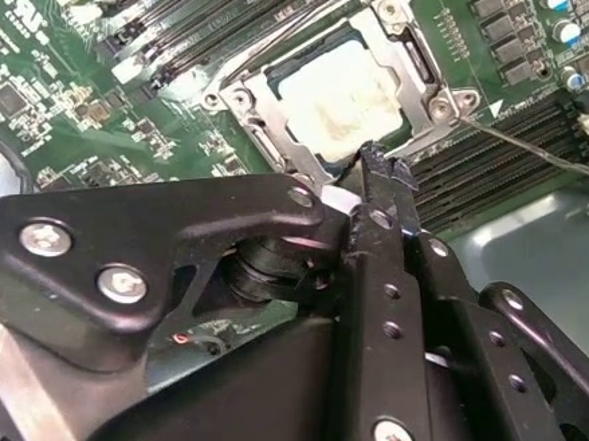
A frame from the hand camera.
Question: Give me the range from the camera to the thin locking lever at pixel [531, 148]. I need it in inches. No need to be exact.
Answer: 9in or so.

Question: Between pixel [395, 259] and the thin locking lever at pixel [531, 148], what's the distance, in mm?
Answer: Around 148mm, point to point.

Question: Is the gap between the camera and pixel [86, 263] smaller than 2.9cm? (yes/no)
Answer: No

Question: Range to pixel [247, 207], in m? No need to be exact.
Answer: Roughly 0.10m.

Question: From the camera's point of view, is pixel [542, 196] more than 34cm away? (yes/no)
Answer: No

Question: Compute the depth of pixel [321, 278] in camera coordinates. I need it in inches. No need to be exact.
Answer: It's 5in away.

